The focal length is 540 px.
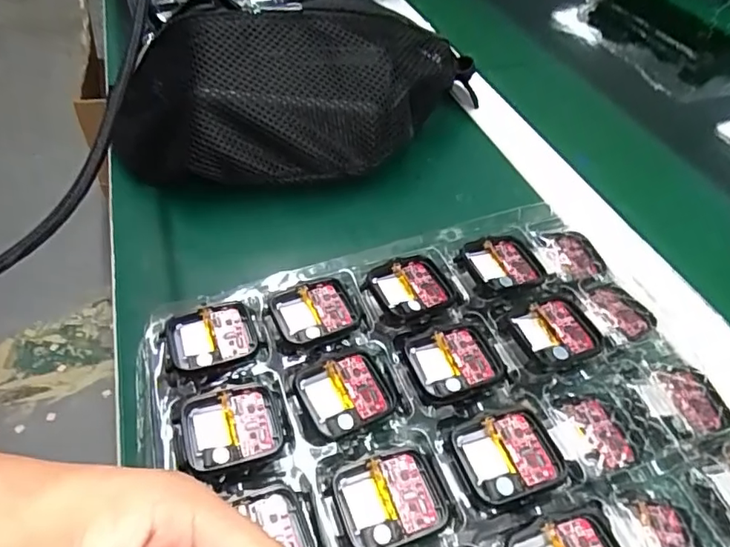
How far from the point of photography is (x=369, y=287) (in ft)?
0.984

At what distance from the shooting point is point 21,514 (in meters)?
0.148

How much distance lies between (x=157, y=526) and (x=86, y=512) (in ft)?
0.071

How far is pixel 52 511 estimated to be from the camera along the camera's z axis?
153 mm

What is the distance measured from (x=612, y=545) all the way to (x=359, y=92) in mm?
283

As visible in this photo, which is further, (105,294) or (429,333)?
(105,294)

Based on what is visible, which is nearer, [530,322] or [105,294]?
[530,322]

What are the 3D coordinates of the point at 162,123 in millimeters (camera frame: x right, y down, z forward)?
(-140, -103, 356)

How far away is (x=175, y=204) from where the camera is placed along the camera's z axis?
370 mm

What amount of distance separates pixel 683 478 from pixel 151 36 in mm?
397

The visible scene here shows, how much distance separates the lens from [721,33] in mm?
716

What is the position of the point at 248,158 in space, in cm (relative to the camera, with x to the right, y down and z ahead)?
(-7.9, -7.8, 35.4)

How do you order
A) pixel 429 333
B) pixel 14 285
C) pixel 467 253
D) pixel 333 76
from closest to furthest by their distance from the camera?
pixel 429 333 → pixel 467 253 → pixel 333 76 → pixel 14 285

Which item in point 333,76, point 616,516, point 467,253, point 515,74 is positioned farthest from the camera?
point 515,74

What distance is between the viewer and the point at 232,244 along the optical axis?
0.363m

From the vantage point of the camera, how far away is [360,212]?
0.385 meters

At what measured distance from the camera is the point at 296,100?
344mm

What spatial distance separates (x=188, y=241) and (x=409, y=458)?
207 millimetres

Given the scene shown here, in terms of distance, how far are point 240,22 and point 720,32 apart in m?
0.671

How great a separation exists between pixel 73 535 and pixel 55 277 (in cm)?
111.6

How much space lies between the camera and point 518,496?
0.764ft

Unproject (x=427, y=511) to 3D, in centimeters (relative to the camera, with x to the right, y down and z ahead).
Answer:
(2.5, 9.8, 22.8)

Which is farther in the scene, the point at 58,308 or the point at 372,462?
the point at 58,308
